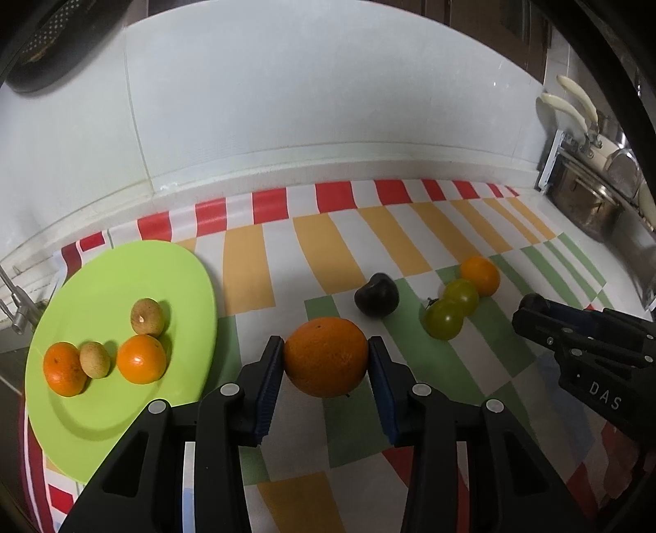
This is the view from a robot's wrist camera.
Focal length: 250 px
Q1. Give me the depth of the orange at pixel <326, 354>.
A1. The orange at pixel <326, 354> sits about 9.5 cm away.

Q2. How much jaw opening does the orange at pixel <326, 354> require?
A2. Approximately 3.5 cm.

